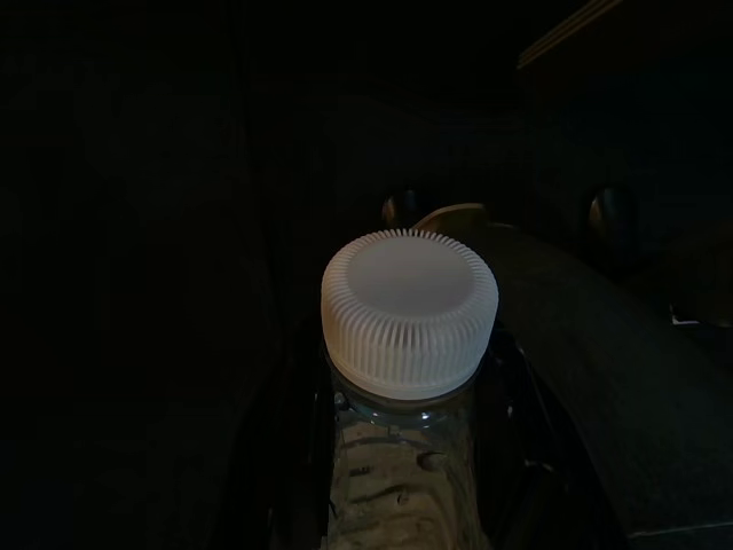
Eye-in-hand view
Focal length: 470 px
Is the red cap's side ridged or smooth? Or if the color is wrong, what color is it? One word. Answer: White
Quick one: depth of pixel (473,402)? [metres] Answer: about 0.078 meters
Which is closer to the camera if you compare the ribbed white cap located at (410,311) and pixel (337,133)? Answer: the ribbed white cap located at (410,311)
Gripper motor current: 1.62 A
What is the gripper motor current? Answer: The gripper motor current is 1.62 A.
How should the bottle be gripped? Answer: Gently, without crushing its sides
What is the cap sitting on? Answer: A clear bottle's neck
